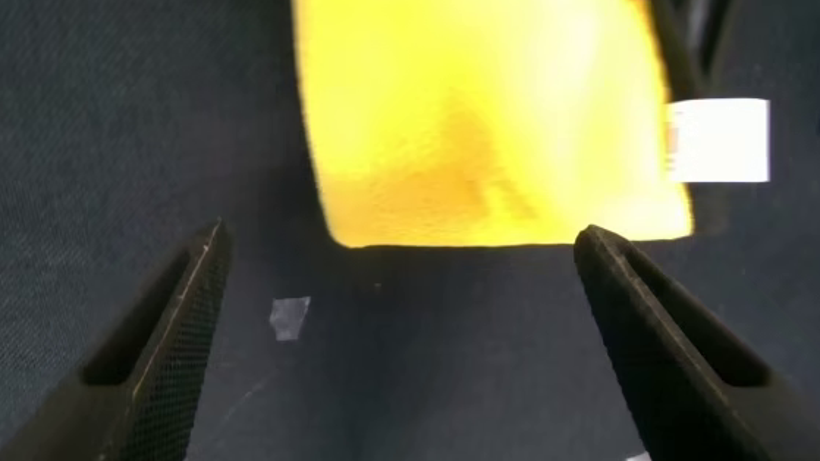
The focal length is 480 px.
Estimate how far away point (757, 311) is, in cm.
36.1
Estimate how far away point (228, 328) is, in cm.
23.3
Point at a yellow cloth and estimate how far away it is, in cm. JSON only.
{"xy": [484, 94], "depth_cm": 16.2}
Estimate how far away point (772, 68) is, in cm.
24.7
